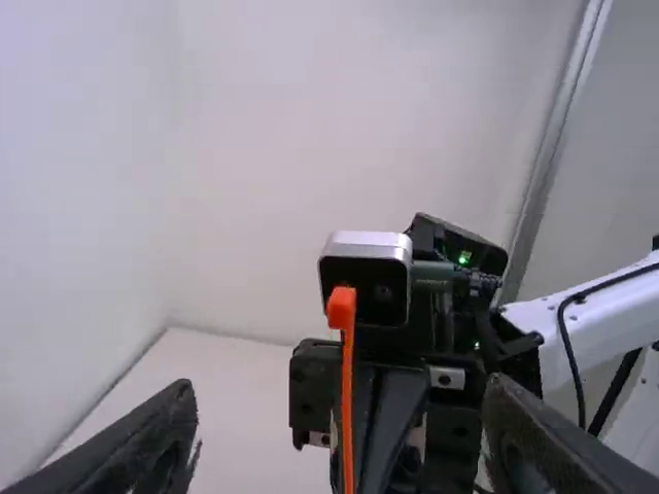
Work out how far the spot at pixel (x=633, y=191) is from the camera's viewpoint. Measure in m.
I'd say 0.869 m.
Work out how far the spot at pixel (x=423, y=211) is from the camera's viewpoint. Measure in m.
I'd say 0.913 m.
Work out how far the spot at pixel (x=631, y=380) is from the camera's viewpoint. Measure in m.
I'd say 0.785 m.
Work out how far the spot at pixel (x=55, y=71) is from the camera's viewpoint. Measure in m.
I'd say 0.519 m.
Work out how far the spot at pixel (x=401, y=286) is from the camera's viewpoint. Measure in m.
I'd say 0.186 m.
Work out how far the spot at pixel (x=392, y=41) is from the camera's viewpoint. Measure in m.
I'd say 0.815 m.
